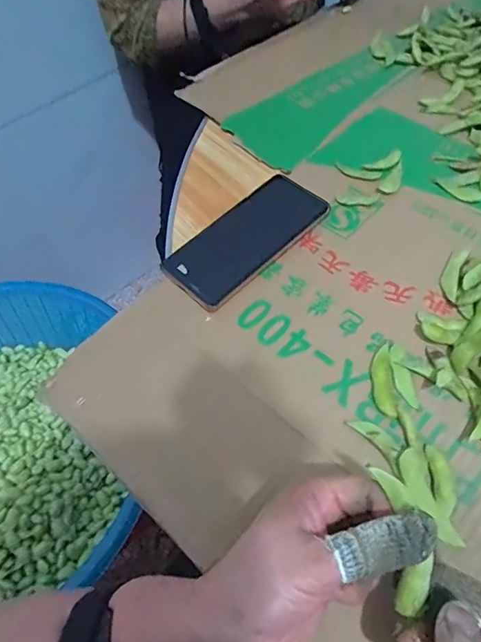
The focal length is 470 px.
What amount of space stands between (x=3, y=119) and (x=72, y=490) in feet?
1.916

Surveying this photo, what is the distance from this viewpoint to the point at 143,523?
453 millimetres

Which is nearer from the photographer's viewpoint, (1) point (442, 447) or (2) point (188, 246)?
(1) point (442, 447)

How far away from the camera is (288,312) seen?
1.361 ft

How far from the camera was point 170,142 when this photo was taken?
922mm

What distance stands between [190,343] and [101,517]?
24.8cm

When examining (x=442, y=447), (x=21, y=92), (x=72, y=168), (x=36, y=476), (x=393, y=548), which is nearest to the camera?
(x=393, y=548)

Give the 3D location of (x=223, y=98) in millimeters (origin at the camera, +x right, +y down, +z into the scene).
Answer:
(-24, -305, 643)

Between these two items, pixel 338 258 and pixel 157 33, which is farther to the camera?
pixel 157 33

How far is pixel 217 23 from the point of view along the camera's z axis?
69.5 centimetres

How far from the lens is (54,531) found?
0.474 m

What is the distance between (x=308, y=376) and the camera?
383 millimetres

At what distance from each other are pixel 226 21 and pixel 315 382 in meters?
0.600

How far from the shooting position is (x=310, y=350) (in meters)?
0.393

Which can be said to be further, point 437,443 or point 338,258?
point 338,258

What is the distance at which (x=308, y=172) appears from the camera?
1.637ft

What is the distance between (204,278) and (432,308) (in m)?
0.201

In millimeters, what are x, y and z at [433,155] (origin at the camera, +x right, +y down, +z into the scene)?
(206, -177, 500)

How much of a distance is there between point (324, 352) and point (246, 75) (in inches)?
17.87

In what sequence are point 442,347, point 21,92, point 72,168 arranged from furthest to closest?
1. point 72,168
2. point 21,92
3. point 442,347

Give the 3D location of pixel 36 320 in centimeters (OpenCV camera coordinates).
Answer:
(-28.4, -0.1, 65.1)

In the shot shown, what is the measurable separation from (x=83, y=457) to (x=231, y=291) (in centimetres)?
26.4

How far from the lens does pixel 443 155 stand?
0.500m
